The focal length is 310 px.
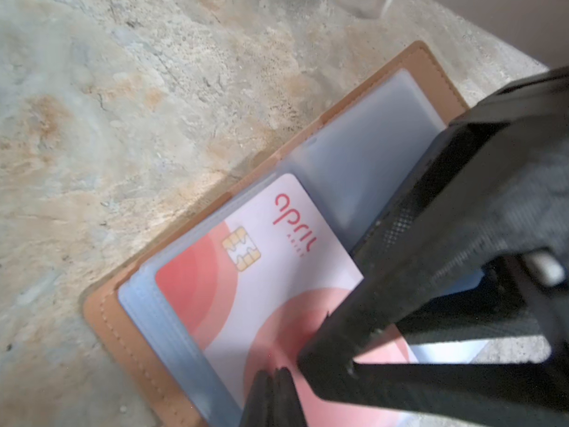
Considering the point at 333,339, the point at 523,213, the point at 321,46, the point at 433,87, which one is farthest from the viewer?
the point at 433,87

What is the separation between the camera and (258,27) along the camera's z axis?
0.133 metres

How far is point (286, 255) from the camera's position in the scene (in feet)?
0.338

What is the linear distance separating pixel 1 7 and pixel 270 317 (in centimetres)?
12.5

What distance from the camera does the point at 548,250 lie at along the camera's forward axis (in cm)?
6.4

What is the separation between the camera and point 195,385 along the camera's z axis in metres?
0.095

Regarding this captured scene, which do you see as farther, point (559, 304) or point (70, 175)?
point (70, 175)

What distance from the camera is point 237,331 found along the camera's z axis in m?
0.099

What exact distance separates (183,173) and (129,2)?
64 millimetres

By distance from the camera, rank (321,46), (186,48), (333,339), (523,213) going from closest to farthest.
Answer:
(523,213) < (333,339) < (186,48) < (321,46)

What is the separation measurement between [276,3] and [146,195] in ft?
0.332

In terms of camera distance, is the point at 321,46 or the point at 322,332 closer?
the point at 322,332

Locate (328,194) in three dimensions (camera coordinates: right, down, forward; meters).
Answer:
(0.017, -0.007, 0.121)

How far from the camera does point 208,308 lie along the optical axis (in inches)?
3.86

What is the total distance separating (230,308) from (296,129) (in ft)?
0.237

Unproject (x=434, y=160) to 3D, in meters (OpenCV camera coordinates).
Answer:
(0.050, -0.017, 0.106)

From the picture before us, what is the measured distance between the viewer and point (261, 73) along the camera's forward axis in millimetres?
129

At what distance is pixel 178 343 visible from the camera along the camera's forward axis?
95 mm

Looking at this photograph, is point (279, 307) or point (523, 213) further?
point (279, 307)

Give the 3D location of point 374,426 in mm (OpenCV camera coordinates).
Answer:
(31, 68, 111)

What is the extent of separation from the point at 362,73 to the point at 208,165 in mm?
91

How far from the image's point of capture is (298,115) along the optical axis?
13.3cm

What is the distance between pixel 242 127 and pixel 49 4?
0.242 feet
